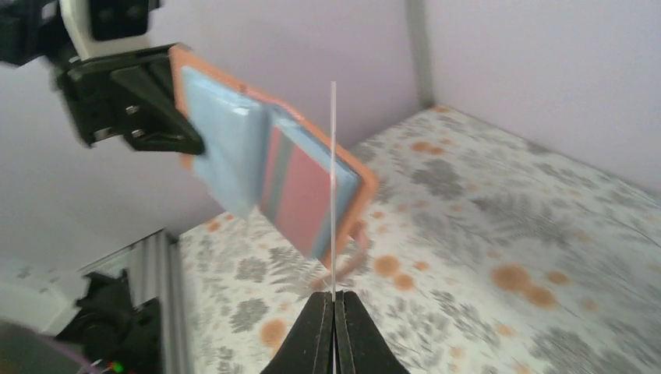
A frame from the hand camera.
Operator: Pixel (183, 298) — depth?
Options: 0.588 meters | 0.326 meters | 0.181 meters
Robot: 0.588 meters
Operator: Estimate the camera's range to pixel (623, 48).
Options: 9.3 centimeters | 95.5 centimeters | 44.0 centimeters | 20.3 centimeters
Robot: 44.0 centimeters
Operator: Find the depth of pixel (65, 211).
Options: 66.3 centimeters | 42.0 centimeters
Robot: 66.3 centimeters
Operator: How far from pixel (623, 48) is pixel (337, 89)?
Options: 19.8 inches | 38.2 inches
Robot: 19.8 inches
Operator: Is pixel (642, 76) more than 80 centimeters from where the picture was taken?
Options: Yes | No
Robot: No
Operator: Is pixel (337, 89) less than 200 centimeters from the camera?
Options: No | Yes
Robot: Yes
